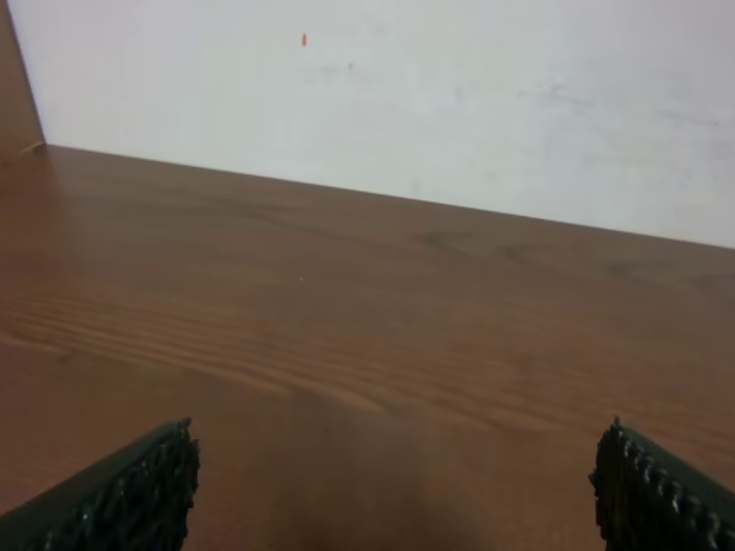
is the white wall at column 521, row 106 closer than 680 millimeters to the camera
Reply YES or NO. YES
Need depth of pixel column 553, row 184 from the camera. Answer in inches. 22.7 inches
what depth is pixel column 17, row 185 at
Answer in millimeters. 570 millimeters
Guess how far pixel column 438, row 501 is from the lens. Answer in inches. 10.5 inches
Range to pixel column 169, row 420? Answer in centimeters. 30.5 centimeters
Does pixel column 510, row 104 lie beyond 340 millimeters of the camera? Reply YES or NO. YES
